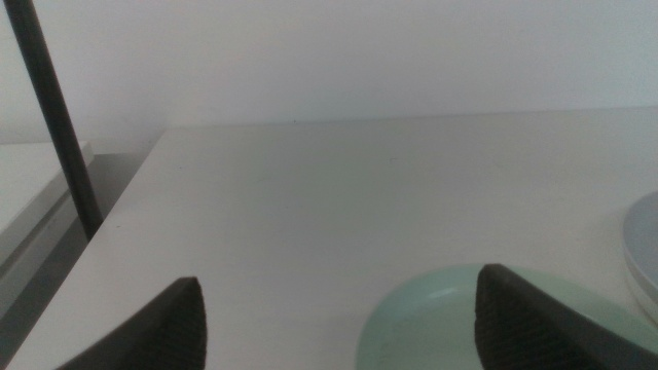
L/R offset to the green dish at (427, 327) from the tips in cm? Format: JSON Use signs: + is right.
=> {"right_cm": 6.2}
What's the spacing between the jaw tips and the dark vertical post at (58, 113) in cm? Format: JSON
=> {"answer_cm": 34.9}
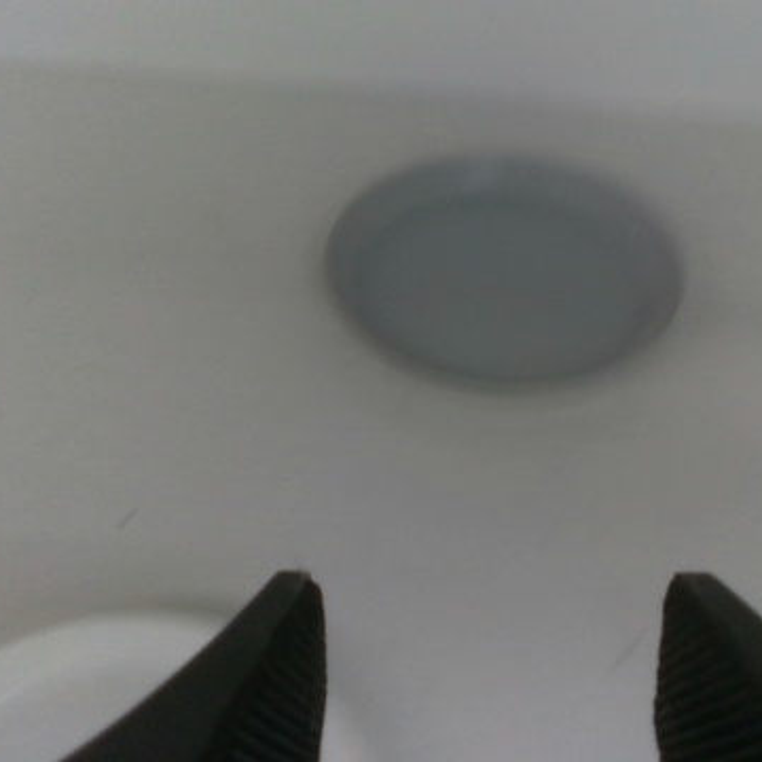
L/R offset to the grey bowl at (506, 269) from the tips in cm? Format: JSON Use signs: + is right.
=> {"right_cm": 2.3}
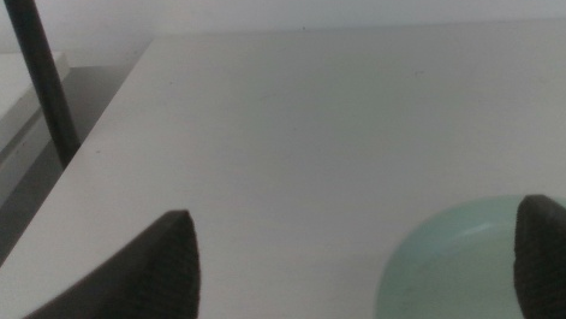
L/R offset to the green bowl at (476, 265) from the tips in cm? Format: JSON Use signs: + is right.
=> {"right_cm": 7.3}
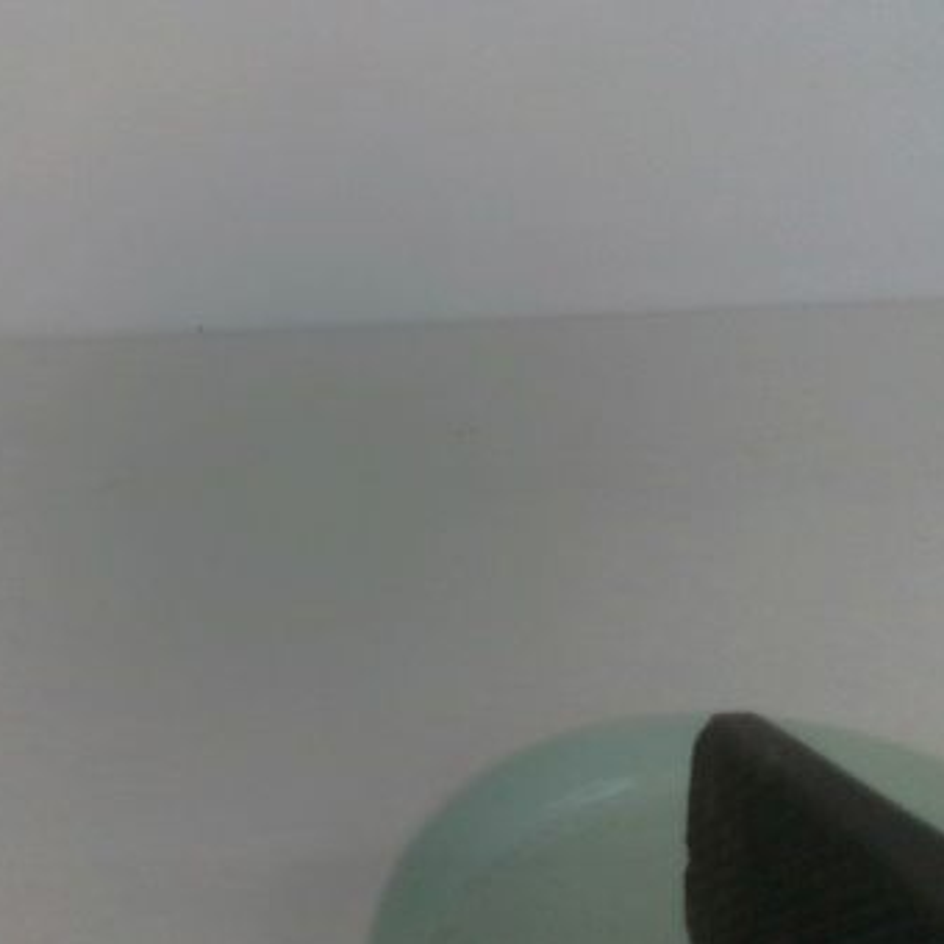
L/R offset to the green bowl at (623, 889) from the tips in cm? Format: JSON Positive means right.
=> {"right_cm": 7.8}
